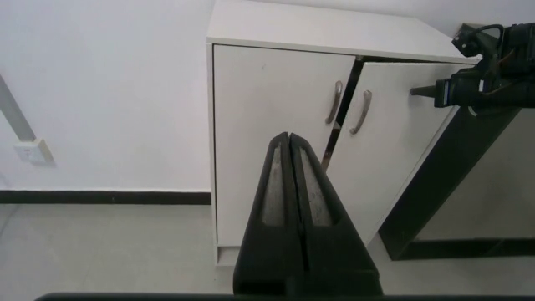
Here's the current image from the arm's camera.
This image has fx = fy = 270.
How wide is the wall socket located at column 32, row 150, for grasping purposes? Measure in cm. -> About 9.8 cm.
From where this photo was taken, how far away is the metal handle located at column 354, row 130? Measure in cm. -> About 59.2 cm.
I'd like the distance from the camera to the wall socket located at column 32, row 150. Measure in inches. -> About 34.8 in.
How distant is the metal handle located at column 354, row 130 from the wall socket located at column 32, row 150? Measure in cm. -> About 100.1 cm.
